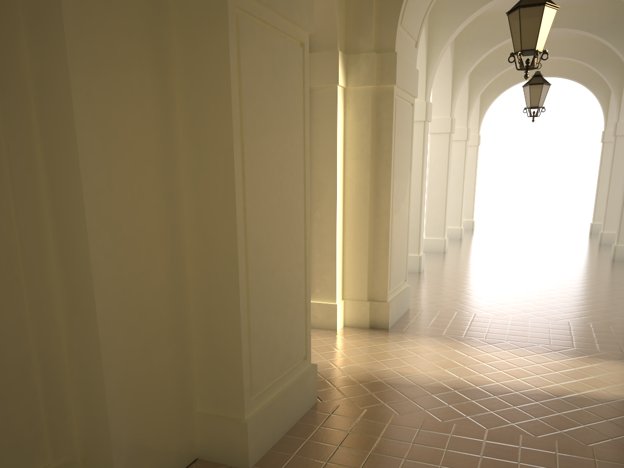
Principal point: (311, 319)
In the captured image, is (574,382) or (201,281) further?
(574,382)

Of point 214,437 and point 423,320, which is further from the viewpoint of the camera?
point 423,320

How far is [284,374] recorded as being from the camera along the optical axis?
506cm

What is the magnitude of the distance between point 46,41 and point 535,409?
204 inches

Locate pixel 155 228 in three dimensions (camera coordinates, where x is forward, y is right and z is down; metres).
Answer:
(3.78, -1.11, -0.64)

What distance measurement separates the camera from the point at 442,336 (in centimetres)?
800

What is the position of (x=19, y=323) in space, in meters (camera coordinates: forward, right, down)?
(3.23, -1.77, 0.03)

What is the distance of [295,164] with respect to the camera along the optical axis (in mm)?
4784

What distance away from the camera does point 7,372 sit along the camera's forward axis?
318 centimetres

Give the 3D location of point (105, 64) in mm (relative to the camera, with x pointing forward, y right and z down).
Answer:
(3220, -1248, -1534)

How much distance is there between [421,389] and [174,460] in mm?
2939

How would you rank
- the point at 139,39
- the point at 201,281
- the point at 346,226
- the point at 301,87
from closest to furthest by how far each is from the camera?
1. the point at 139,39
2. the point at 201,281
3. the point at 301,87
4. the point at 346,226

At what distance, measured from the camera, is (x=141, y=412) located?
3835mm

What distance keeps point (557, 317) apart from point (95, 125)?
8056 millimetres

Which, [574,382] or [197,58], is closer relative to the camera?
[197,58]

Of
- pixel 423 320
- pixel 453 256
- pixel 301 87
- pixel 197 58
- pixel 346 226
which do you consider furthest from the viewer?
pixel 453 256

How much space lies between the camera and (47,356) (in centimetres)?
339

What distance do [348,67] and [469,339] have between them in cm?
429

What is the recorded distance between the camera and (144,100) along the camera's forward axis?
3.56 metres

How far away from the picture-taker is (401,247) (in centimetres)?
888

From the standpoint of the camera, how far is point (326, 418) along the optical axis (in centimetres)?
532

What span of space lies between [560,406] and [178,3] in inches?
199

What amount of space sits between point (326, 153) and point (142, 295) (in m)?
4.81
